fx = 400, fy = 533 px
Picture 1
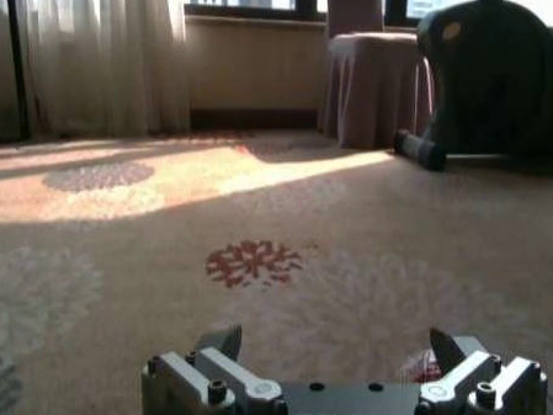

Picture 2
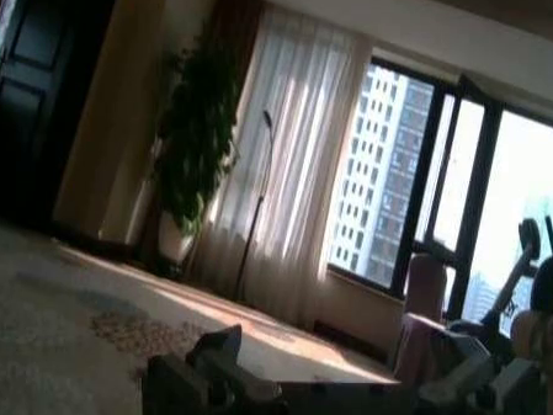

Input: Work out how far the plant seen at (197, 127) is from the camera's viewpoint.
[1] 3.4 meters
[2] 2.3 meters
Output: 1
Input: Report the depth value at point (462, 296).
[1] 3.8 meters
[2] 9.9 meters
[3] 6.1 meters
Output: 1
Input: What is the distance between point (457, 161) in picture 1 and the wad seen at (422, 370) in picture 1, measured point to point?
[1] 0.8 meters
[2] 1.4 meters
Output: 2
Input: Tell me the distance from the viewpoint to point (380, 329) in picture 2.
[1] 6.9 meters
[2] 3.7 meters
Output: 2
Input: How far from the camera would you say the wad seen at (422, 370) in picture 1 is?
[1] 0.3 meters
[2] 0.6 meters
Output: 2
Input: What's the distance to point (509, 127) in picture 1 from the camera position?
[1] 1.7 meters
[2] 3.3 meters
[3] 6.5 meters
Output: 1
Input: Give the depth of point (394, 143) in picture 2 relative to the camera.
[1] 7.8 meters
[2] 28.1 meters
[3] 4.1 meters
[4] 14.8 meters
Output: 3
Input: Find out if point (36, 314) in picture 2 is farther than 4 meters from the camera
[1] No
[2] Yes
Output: 1
